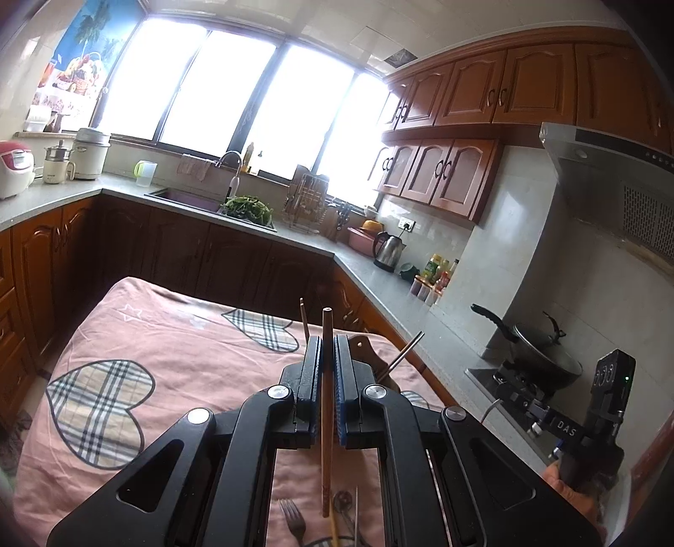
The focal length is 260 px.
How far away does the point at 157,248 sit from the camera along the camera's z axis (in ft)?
3.937

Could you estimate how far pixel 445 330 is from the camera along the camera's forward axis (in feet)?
3.158

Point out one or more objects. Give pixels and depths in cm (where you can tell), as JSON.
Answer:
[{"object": "wooden chopstick", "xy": [325, 421]}, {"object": "wok", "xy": [544, 358]}, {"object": "wooden utensil holder", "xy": [367, 350], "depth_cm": 38.5}]

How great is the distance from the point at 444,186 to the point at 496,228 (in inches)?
15.14

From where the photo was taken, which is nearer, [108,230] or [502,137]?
[502,137]

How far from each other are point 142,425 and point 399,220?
1.991 m

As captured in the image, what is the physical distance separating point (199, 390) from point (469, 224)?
130.6 cm

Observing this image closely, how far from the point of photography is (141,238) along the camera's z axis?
1.146m

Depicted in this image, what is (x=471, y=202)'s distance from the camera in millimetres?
989

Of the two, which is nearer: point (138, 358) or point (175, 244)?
point (138, 358)

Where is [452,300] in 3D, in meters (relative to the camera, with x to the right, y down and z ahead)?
(0.564, 0.108, 1.049)

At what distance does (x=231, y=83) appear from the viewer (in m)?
1.542

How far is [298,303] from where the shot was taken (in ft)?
5.116

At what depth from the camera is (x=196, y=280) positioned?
133.6 centimetres

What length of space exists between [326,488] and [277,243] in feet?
4.385

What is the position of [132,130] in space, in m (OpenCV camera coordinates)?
(-1.553, -1.175, 1.415)

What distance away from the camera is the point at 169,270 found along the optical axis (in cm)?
126.8

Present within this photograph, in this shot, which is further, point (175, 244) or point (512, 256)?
point (175, 244)
